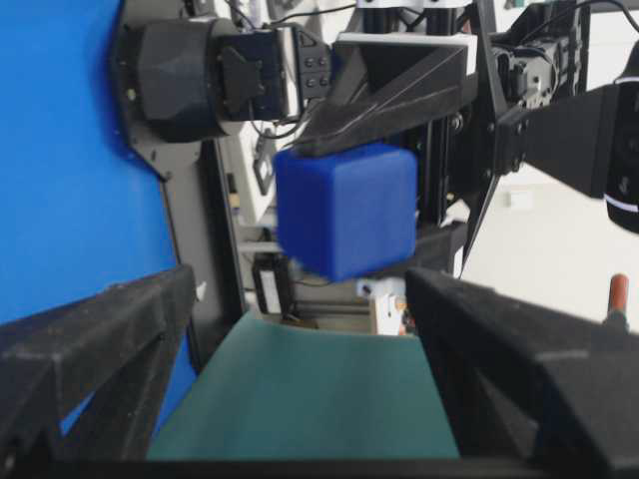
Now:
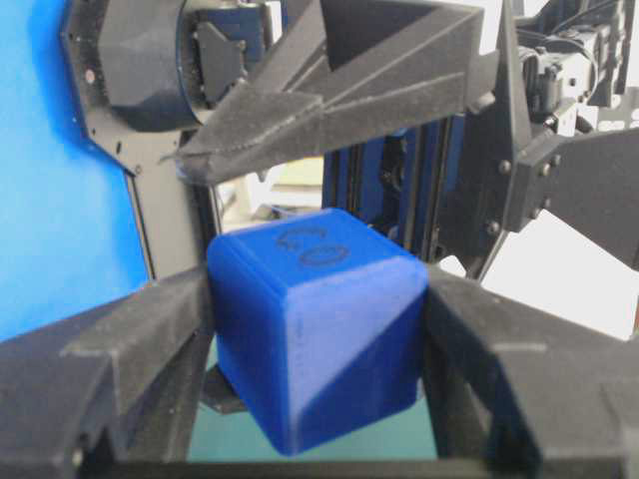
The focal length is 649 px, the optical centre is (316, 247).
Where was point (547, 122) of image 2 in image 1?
[518, 103]
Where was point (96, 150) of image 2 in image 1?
[135, 158]
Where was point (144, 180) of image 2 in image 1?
[172, 185]
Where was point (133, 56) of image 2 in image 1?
[167, 76]
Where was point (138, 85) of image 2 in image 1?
[171, 101]
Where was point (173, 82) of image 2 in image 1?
[201, 97]
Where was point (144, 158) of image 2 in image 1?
[173, 165]
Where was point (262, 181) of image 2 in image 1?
[264, 194]
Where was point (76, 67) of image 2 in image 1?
[121, 86]
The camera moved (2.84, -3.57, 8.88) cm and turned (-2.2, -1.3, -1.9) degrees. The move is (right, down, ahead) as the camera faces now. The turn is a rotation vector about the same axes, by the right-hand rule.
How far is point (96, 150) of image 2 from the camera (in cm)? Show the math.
Same point in image 1: (135, 158)
Lens distortion: small
Corrected for the turn = (135, 158) rotated by (2.2, 1.3, 1.9) degrees = (153, 127)
Shift in x = 153 − 96 = 57 px
Pixels from centre = 153 − 316 = -163 px
Depth = (focal length × move right − pixels from centre × move ahead) ÷ shift = (649 × 2.84 − (-163) × 8.88) ÷ 57 = (1843.16 − (-1447.44)) ÷ 57 = 3290.6 ÷ 57 = 57.7 cm
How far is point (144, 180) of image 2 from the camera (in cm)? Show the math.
Same point in image 1: (172, 185)
Lens distortion: small
Corrected for the turn = (172, 185) rotated by (2.2, 1.3, 1.9) degrees = (189, 156)
Shift in x = 189 − 144 = 45 px
Pixels from centre = 189 − 316 = -127 px
Depth = (focal length × move right − pixels from centre × move ahead) ÷ shift = (649 × 2.84 − (-127) × 8.88) ÷ 45 = (1843.16 − (-1127.76)) ÷ 45 = 2970.92 ÷ 45 = 66.0 cm
